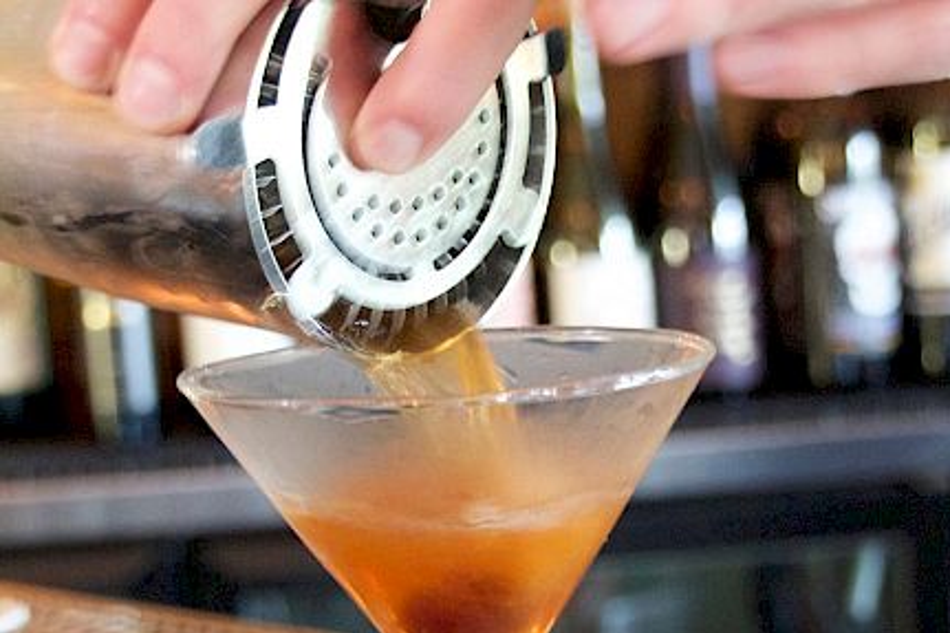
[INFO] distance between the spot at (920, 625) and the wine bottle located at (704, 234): 0.34m
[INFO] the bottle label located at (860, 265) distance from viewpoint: 2.34m
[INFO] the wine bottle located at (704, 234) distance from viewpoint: 2.44m
